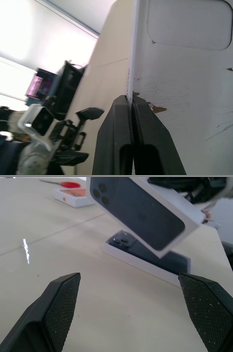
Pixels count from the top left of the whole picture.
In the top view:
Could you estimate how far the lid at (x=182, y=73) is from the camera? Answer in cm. 11.2
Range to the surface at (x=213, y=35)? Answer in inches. 5.1
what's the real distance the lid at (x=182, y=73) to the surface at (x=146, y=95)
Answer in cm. 3.7
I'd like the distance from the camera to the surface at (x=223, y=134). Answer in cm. 10.9
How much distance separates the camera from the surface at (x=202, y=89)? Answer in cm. 11.2
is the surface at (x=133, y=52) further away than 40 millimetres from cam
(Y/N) Y.
